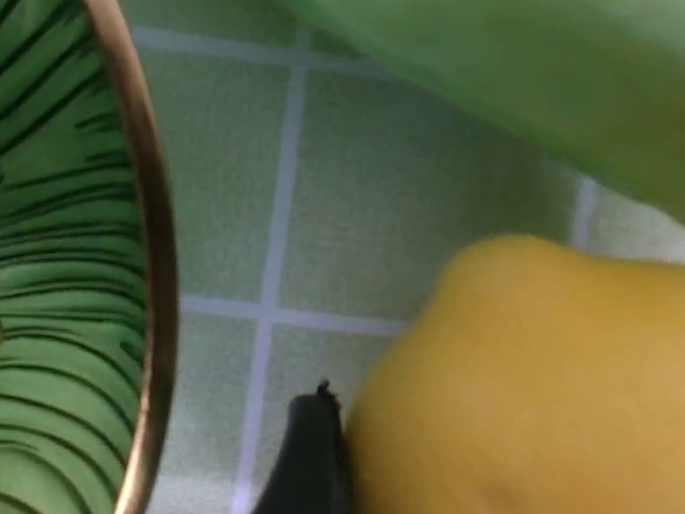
Relative to the camera, the point at column 459, row 44 sits at a depth of 10.0 centimeters.
From the lens, the point at column 438, row 410 is about 9.6 centimeters away.
From the viewpoint of this photo, the point at column 497, row 429 is 9.3 centimeters away.
Ranking the point at column 4, row 222 and the point at column 473, row 124 by depth, the farther comes out as the point at column 473, row 124.
From the lens, the point at column 344, row 359 is about 14.5 centimeters away.
Going straight from the point at column 344, row 359 to the point at column 473, row 124 covers 4.2 centimeters.
